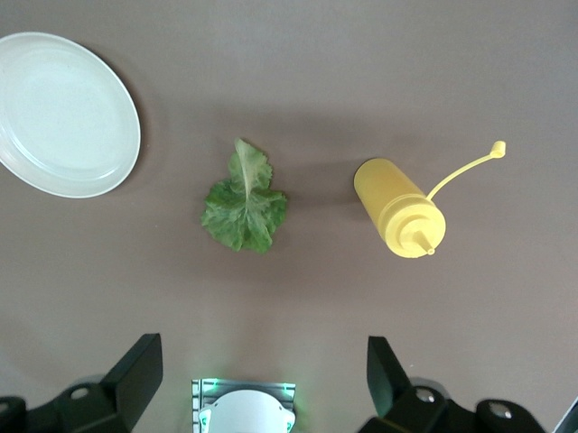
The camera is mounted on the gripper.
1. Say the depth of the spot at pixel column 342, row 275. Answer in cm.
I'd say 57.0 cm.
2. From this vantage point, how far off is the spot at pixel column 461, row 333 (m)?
That's 0.629 m.
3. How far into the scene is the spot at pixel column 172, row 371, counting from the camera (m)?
About 0.650 m from the camera.
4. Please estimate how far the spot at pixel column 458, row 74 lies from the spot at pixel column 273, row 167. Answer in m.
Looks like 0.269 m.
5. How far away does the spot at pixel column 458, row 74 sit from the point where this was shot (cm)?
Close to 44.4 cm.
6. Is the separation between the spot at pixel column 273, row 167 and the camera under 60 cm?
Yes.
